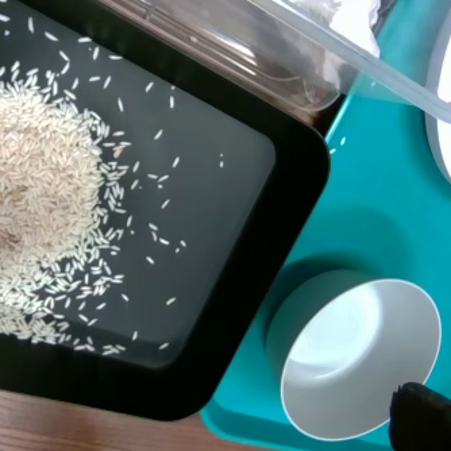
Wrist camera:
Which is nearer the gripper, the black tray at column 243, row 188 or the bowl at column 354, row 326?
Answer: That would be the black tray.
